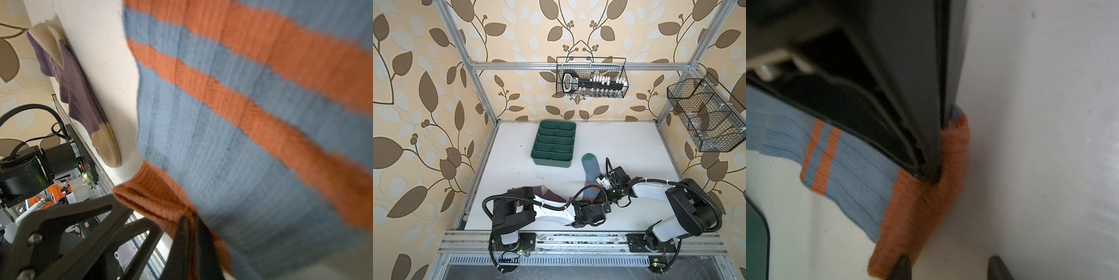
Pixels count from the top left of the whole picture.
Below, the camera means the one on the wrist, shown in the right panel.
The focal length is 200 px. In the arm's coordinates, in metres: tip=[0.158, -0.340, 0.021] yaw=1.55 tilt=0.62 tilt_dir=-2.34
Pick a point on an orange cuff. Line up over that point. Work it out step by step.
Orange cuff: at (913, 213)
Spot straight below the gripper: (961, 255)
Gap right in the image ≈ -0.019 m
Gap up in the image ≈ 0.024 m
Image right, in the arm's axes = (cos(yaw), sin(yaw)) = (cos(1.55), sin(1.55)) = (0.021, 1.000)
Image up, in the arm's axes = (-sin(yaw), cos(yaw)) = (-1.000, 0.021)
Move = gap right × image right + gap up × image up = -0.019 × (0.021, 1.000) + 0.024 × (-1.000, 0.021) = (-0.024, -0.018) m
Target = tip + move = (0.158, -0.340) + (-0.024, -0.018) = (0.134, -0.358) m
Distance to move = √((-0.024)² + (-0.018)²) = 0.030 m
Lined up to begin with (within 0.02 m)? 0.030 ≥ 0.02, so no
